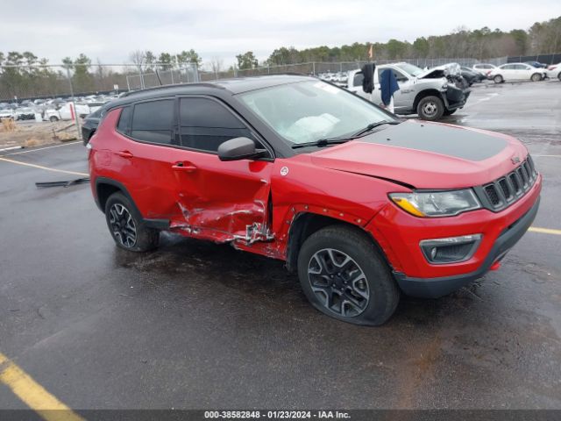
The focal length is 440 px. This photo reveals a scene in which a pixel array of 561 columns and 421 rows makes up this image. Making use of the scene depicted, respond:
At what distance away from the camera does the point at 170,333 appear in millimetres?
3402

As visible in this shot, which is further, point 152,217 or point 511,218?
point 152,217

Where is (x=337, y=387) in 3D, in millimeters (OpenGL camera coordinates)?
(354, -1088, -2682)

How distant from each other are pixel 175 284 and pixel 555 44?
90.9 metres

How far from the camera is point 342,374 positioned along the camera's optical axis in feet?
9.16

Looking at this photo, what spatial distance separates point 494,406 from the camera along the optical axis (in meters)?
2.43

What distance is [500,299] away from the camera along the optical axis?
344 centimetres

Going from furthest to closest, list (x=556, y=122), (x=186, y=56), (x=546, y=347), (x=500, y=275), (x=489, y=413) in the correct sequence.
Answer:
(x=186, y=56), (x=556, y=122), (x=500, y=275), (x=546, y=347), (x=489, y=413)

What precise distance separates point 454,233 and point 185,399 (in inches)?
76.9

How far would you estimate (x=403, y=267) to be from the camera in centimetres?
283

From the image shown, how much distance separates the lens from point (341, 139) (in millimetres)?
3586

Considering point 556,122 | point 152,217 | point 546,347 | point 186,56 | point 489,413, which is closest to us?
point 489,413

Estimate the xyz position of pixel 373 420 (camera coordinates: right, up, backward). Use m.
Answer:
(0.52, -1.16, -2.41)

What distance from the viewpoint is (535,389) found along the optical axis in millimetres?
2510

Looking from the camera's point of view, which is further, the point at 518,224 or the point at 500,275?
the point at 500,275

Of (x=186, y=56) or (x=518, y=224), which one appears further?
(x=186, y=56)

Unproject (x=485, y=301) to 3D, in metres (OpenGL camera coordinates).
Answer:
(1.62, -0.72, -3.44)

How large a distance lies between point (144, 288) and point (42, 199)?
485 centimetres

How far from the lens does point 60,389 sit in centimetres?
287

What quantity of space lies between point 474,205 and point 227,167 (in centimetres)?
192

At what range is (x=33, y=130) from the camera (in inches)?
874

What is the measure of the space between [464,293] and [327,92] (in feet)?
7.45

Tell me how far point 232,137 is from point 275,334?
1.64m
